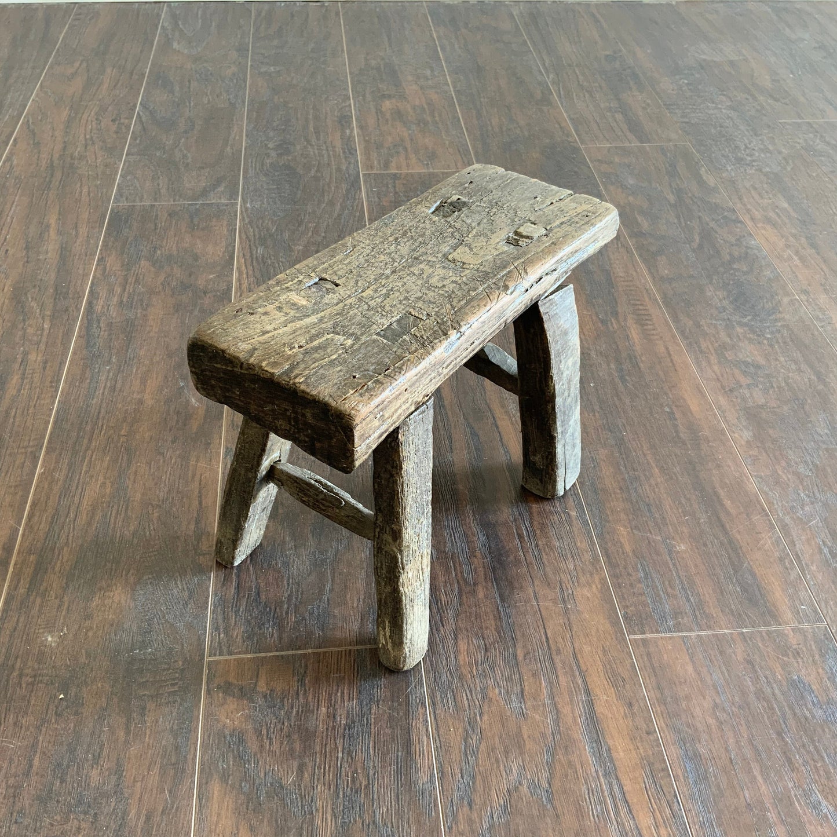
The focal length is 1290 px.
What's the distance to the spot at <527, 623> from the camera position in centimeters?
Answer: Seen from the camera, the spot at <527, 623> lies at a depth of 95.9 cm.
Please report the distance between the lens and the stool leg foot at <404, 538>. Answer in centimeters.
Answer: The z-distance from the camera to the stool leg foot at <404, 538> is 85.2 cm.
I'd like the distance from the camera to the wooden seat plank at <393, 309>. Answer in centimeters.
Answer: Along the camera's viewing axis, the wooden seat plank at <393, 309> is 80.8 cm out.
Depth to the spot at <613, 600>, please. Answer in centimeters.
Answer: The camera depth at the spot at <613, 600> is 97.7 cm.
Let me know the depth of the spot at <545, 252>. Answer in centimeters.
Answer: From the lens, the spot at <545, 252> is about 85.5 cm away.
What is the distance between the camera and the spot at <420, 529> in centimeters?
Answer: From the viewpoint of this photo, the spot at <420, 529> is 85.9 cm away.
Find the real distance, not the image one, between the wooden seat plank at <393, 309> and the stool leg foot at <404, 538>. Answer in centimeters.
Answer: The distance from the wooden seat plank at <393, 309> to the stool leg foot at <404, 538> is 15.4 cm.
